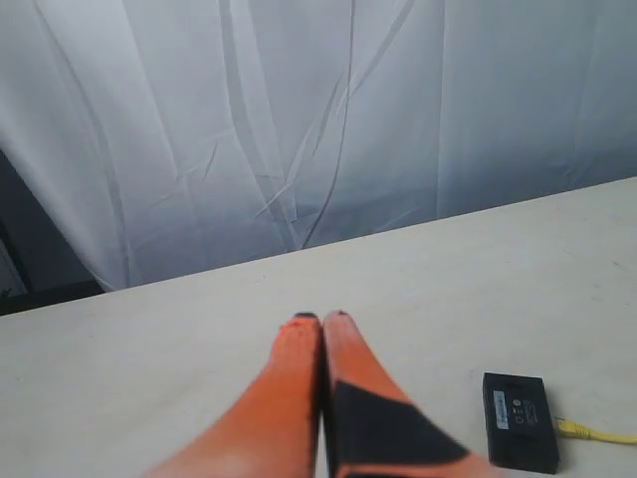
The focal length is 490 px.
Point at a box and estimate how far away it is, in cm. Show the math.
Pixel: (518, 419)
Edge pixels: (485, 427), (553, 420)
Span in pixels = √((553 − 485)² + (427 − 420)²) = 68 px
Physical span ≈ 5.8 cm
Depth = focal length × physical span / span in pixels = 490 × 5.8 / 68 = 41.8 cm
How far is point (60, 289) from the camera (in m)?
0.978
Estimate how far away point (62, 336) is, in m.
0.601
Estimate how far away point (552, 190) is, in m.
0.877
